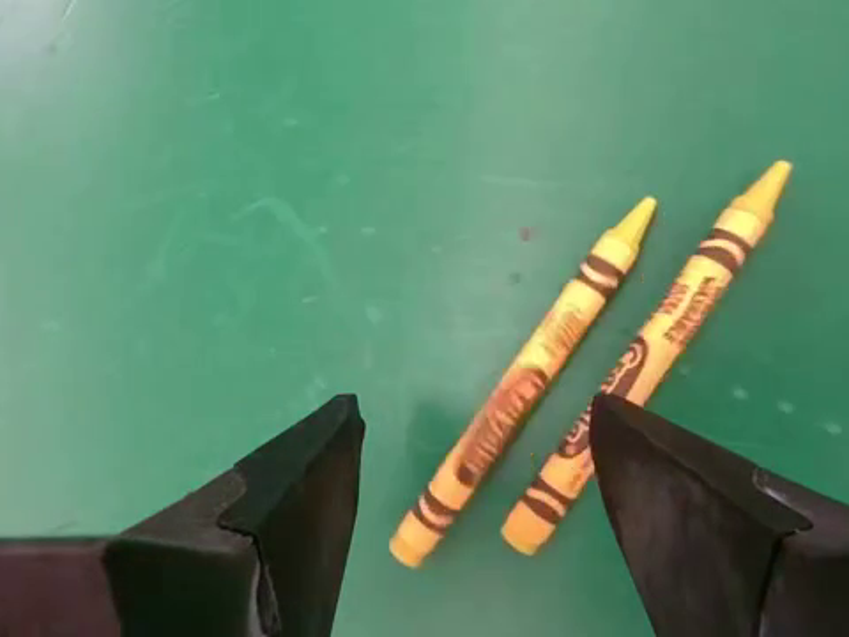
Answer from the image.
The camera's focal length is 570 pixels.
Distance from the claw tips to the yellow crayon located at (604,268) is estimated at 0.042 m.
